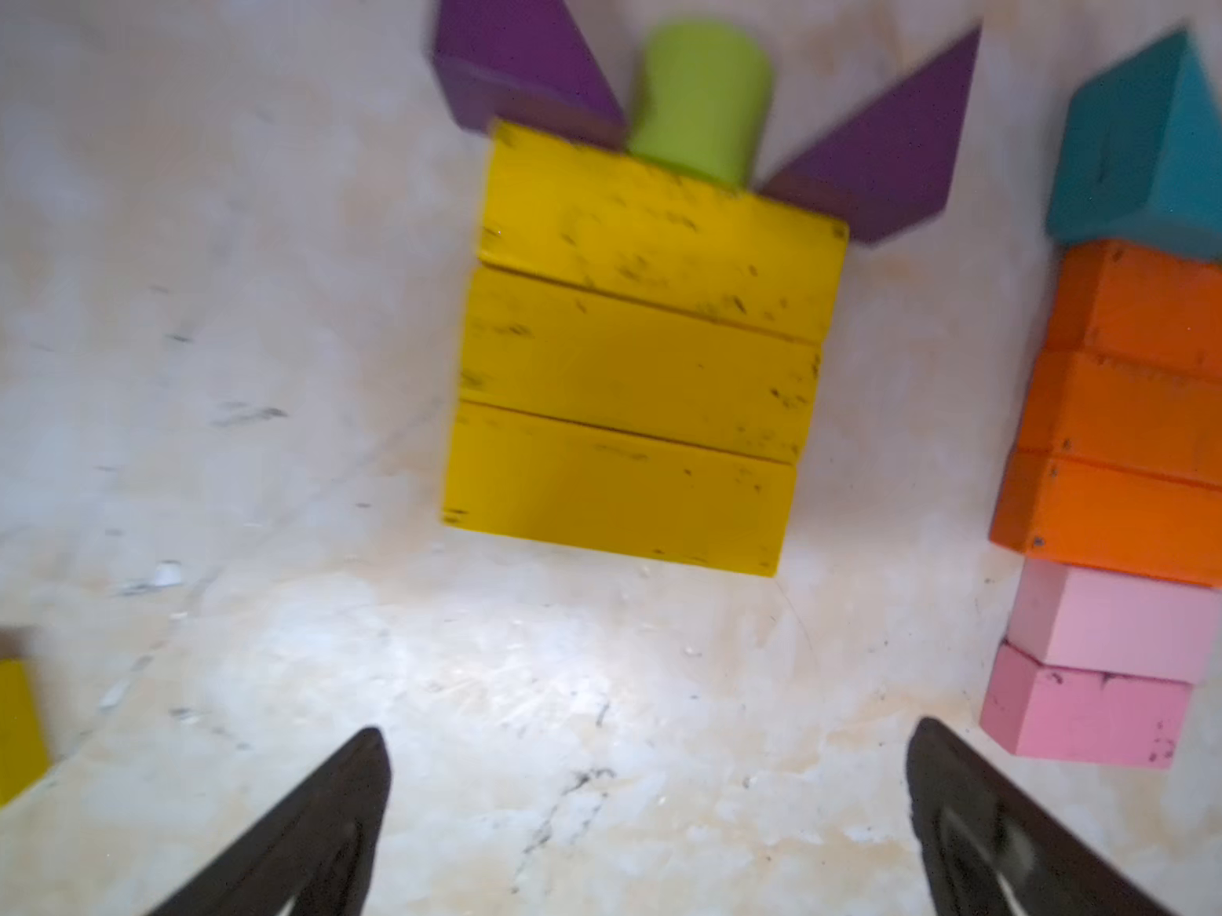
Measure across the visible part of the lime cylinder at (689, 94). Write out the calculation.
Physical size ≈ 3.3 cm
Edges: (639, 81), (766, 115)
Apparent size = √((766 − 639)² + (115 − 81)²) = 131 px
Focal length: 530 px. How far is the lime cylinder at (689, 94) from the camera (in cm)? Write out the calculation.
Distance = focal length × physical size / apparent size = 530 × 3.3 / 131 = 13.4 cm
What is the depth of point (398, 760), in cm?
15.2
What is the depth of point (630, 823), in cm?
16.5
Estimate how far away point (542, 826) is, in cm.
16.1
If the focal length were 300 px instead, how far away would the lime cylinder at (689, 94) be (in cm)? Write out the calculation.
Distance = focal length × physical size / apparent size = 300 × 3.3 / 131 = 7.6 cm
